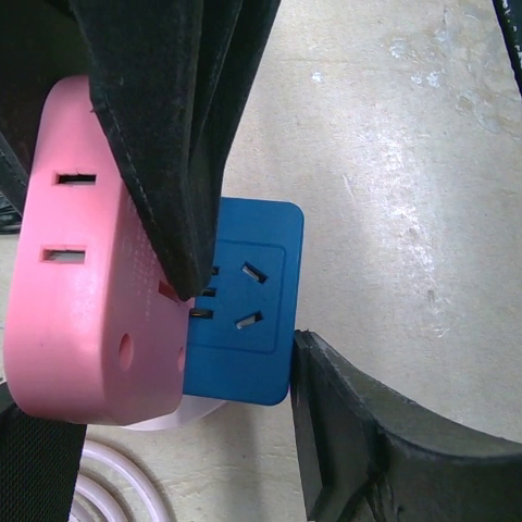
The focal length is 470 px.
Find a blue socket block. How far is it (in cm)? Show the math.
Pixel: (241, 321)
Opposite edges: (234, 401), (253, 200)
Size in pixels = √((253 − 234)² + (401 − 200)²) = 202 px
Actual size ≈ 5.7 cm
Depth = focal length × actual size ÷ size in pixels = 470 × 5.7 ÷ 202 = 13.3 cm
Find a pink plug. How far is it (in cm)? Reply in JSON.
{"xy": [97, 315], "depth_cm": 7.0}
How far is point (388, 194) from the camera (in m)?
0.225
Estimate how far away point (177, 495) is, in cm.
20.5
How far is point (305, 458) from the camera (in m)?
0.128
